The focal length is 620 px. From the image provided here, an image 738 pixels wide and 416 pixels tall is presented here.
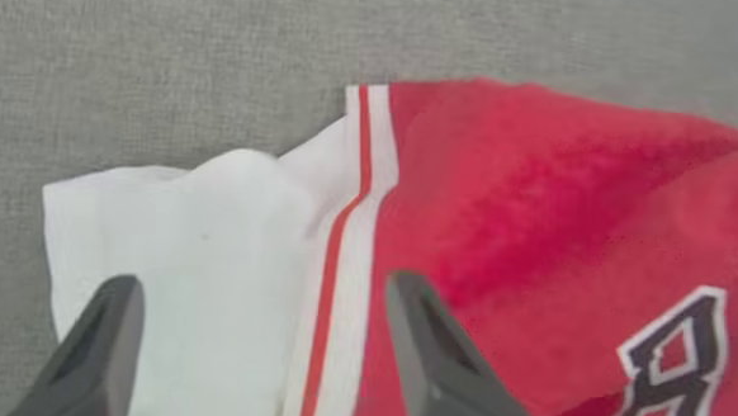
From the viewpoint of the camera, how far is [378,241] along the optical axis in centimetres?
16.6

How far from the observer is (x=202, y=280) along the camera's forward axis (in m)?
0.17

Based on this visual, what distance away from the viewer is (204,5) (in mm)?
221

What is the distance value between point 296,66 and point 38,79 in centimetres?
9.1

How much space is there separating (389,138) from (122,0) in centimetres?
11.2

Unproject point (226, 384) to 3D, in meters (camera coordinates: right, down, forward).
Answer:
(-0.038, 0.048, 0.166)

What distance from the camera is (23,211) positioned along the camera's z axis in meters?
0.19

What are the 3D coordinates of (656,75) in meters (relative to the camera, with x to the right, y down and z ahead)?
(0.111, -0.052, 0.257)

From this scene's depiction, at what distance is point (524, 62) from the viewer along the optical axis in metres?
0.24

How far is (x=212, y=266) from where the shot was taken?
16.8 cm

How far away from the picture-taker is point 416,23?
9.41 inches

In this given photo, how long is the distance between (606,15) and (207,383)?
208 mm

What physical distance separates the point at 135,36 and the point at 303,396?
138 millimetres

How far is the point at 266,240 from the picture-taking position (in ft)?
0.56

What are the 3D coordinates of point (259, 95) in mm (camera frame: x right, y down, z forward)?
(-39, -40, 216)

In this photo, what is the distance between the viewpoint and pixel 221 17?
8.70 inches
